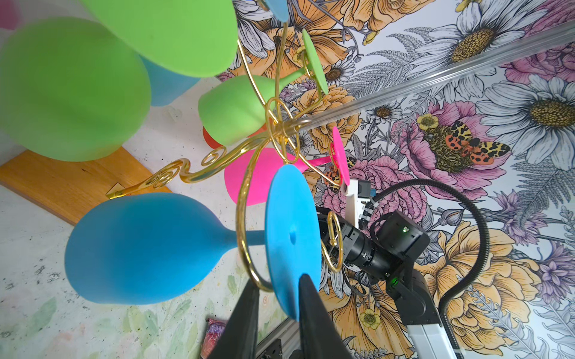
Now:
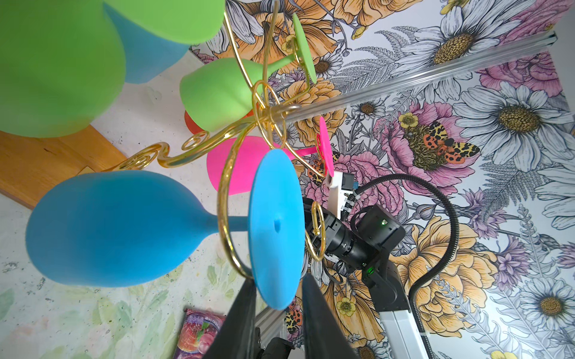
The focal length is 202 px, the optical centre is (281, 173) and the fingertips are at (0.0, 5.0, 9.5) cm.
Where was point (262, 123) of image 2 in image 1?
[275, 138]
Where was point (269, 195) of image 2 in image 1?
[284, 209]
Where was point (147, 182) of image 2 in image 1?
[170, 203]
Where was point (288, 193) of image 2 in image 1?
[302, 205]
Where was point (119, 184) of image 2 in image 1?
[146, 205]
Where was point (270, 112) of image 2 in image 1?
[283, 126]
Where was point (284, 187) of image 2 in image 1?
[298, 200]
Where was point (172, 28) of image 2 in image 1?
[192, 64]
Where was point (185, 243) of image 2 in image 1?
[206, 259]
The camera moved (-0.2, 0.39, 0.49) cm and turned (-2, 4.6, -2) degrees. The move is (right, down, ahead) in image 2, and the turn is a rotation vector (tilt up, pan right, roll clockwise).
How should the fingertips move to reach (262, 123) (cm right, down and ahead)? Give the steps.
Match in image 1: (275, 138)
Lens distortion: small
With the camera's turn undone = (275, 138) rotated by (2, -4.6, 2) degrees = (260, 130)
Shift in y = 130 - 123 = 7 px, too small to triangulate
Depth ≈ 17.0 cm
Right of the camera ≈ -1.6 cm
Down from the camera ≈ -4.0 cm
Offset = (right, down, depth) - fingertips = (-1.6, -4.0, 17.0) - (0.0, 5.0, 9.5) = (-1.6, -9.0, 7.5) cm
If I closed now, would that point be between the fingertips? no
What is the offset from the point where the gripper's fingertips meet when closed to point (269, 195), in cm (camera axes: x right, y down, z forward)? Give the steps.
Match in image 1: (284, 209)
Lens distortion: small
With the camera's turn undone = (284, 209) rotated by (2, -4.6, 2) degrees = (267, 202)
Shift in y = 202 - 195 = 7 px, too small to triangulate
Depth ≈ 9.8 cm
Right of the camera = (x - centre x) * depth / focal length = (269 - 281) * 9.8 / 202 = -0.6 cm
Down from the camera = (y - centre y) * depth / focal length = (195 - 173) * 9.8 / 202 = 1.1 cm
Offset = (right, down, depth) - fingertips = (-0.6, 1.1, 9.8) - (0.0, 5.0, 9.5) = (-0.6, -3.9, 0.3) cm
If I closed now, would that point be between the fingertips? no
